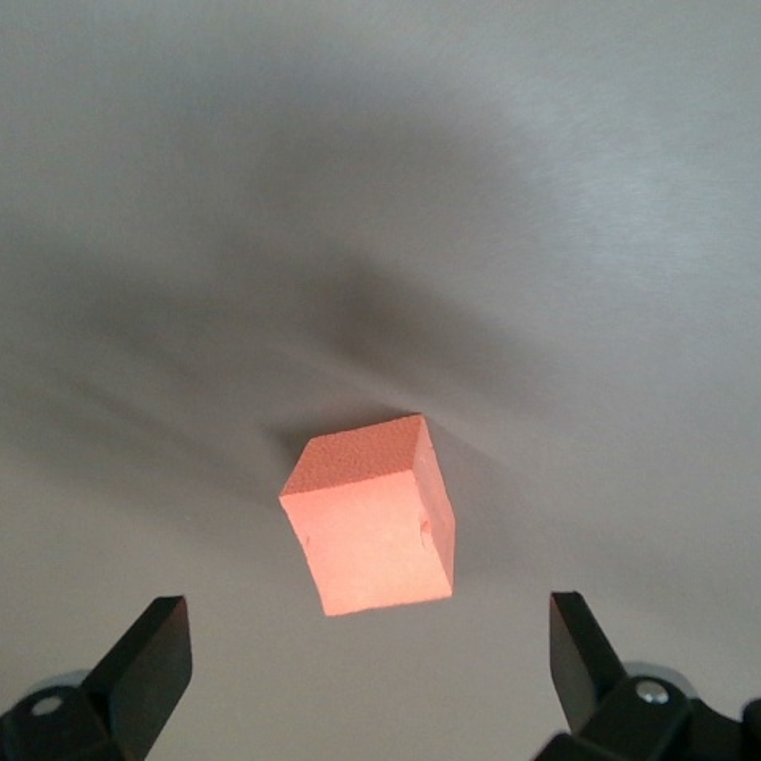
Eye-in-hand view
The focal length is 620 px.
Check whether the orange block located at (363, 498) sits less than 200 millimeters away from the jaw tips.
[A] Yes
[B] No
A
